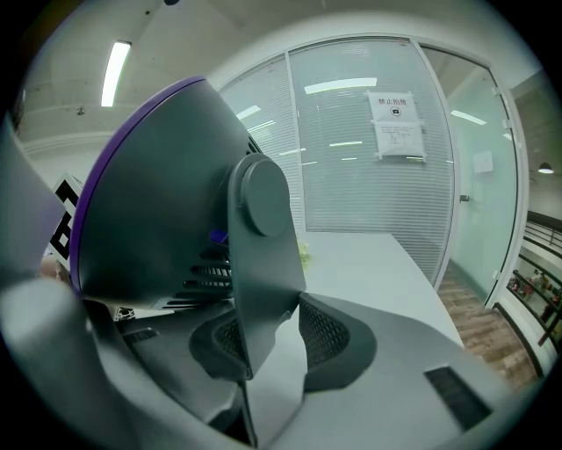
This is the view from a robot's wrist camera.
Question: What depth does the camera see the spot at (358, 293) at? Roughly is fine. Answer in a sentence.
Answer: Along the camera's viewing axis, the spot at (358, 293) is 0.32 meters out.

Question: The spot at (255, 294) or the spot at (366, 139), which one's closer? Answer in a sentence.
Answer: Between the spot at (366, 139) and the spot at (255, 294), the lens is nearest to the spot at (255, 294).

Question: Distance of the spot at (290, 113) from the lens? Roughly is fine. Answer in a sentence.
Answer: The camera sees the spot at (290, 113) at a depth of 0.83 meters.

Question: What's the depth to the spot at (345, 209)? Roughly is fine. Answer in a sentence.
Answer: The spot at (345, 209) has a depth from the camera of 0.86 meters.

Question: how far is it the spot at (358, 293) to the spot at (345, 209)
Roughly is fine. Answer in a sentence.
Answer: A straight line from the spot at (358, 293) to the spot at (345, 209) would be 0.66 meters long.

Question: What's the camera's distance to the spot at (320, 264)? Roughly is fine. Answer in a sentence.
Answer: The camera is separated from the spot at (320, 264) by 0.51 meters.

Question: What distance is the spot at (314, 190) from the camera at? Roughly is fine. Answer in a sentence.
Answer: The camera sees the spot at (314, 190) at a depth of 0.92 meters.

